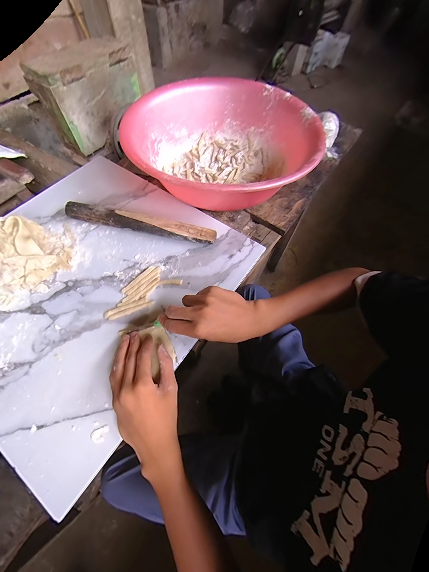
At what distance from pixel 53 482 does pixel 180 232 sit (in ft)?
1.321

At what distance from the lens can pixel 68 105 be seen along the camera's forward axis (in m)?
0.696

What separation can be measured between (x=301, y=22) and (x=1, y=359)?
83.2cm

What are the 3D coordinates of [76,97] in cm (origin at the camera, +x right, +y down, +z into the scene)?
(-44.9, -61.4, 70.2)

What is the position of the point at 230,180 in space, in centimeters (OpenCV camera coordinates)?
(4.0, -26.0, 53.2)

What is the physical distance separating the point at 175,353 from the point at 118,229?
284 mm

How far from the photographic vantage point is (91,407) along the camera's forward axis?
307 millimetres

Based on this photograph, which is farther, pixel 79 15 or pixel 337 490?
pixel 79 15

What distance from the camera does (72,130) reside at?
74.6 cm

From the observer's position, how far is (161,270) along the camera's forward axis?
1.334 feet

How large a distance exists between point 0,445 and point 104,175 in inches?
21.15

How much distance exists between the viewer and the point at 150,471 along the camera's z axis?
0.269m

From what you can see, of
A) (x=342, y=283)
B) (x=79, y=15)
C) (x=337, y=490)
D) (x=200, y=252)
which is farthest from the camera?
(x=79, y=15)

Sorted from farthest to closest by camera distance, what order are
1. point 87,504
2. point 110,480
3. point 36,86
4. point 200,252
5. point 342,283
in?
point 87,504
point 36,86
point 110,480
point 200,252
point 342,283

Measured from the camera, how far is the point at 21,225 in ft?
1.263

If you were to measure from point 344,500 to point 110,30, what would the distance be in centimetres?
213.3

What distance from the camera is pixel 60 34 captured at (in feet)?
4.054

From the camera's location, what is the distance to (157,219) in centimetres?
43.1

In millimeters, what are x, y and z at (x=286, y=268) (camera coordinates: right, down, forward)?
(474, -118, 1427)

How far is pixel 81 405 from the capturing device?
1.011ft

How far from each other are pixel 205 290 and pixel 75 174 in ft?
1.552

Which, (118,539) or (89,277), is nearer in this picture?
(89,277)

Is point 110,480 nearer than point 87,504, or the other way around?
point 110,480
